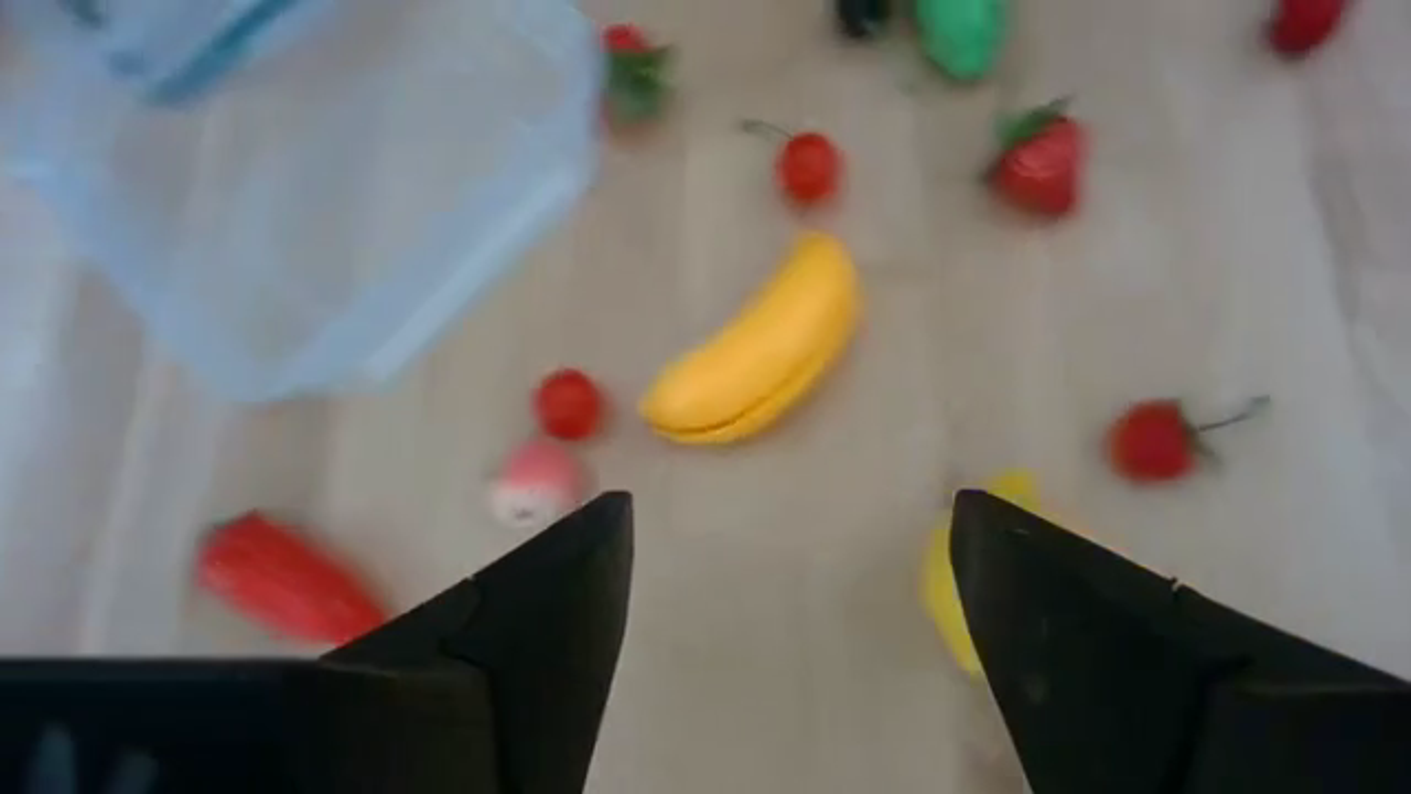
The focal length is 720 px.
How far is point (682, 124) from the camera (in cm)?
29.9
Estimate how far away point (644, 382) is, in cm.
27.1
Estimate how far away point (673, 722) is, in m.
0.238
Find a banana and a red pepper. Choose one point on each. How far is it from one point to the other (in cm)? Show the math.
Banana: at (757, 347), depth ≈ 23.7 cm
Red pepper: at (285, 578), depth ≈ 24.2 cm
Offset across the image ≈ 17.9 cm
Depth offset = 24.2 - 23.7 = 0.5 cm
Distance = √(offset across the image² + depth offset²) = √(17.9² + 0.5²) = 17.9 cm
